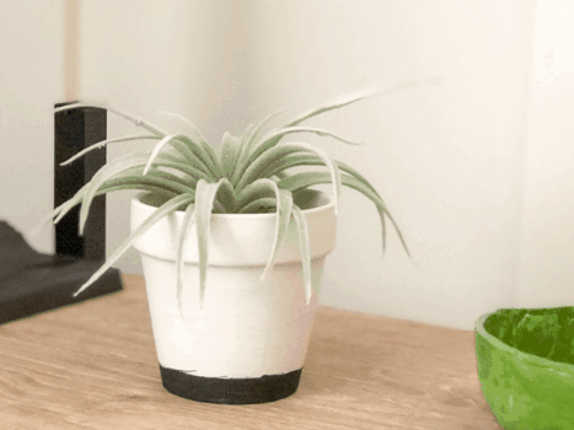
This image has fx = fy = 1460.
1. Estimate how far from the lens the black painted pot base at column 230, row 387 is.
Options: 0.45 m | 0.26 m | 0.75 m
0.75 m
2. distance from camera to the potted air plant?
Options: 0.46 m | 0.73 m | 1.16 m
0.73 m
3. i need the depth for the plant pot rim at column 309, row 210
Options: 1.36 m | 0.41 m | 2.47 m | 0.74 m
0.74 m
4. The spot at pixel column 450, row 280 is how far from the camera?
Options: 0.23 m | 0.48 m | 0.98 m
0.98 m
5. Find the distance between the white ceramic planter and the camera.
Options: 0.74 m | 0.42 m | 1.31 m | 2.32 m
0.74 m
